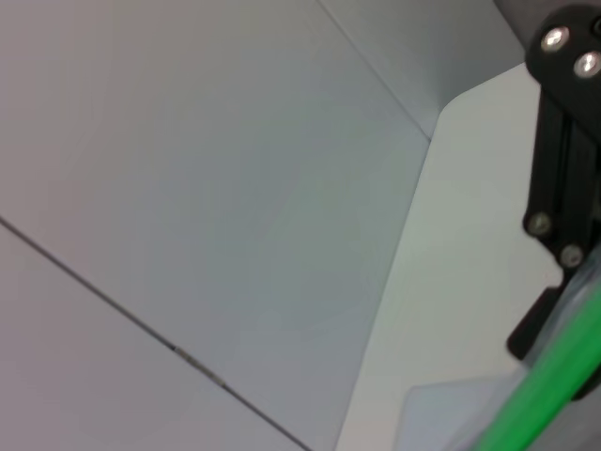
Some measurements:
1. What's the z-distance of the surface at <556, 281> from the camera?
400mm
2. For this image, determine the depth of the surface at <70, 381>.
331mm
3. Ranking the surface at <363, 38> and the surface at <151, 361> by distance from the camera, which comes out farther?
the surface at <363, 38>
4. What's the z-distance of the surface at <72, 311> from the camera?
341mm
